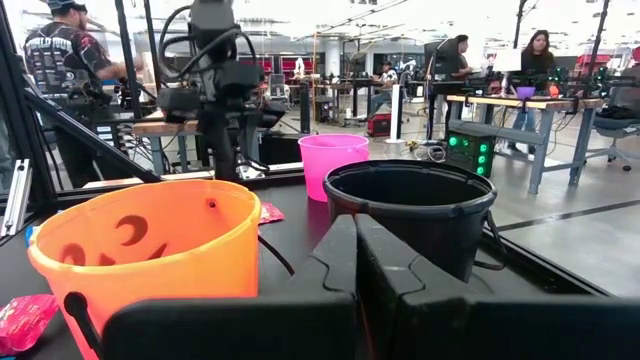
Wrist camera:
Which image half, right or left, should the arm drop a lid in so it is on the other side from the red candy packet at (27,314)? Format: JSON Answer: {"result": "right"}
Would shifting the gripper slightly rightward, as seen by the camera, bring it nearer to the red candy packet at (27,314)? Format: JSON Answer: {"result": "no"}
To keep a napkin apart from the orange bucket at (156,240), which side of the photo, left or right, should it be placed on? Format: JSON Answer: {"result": "right"}
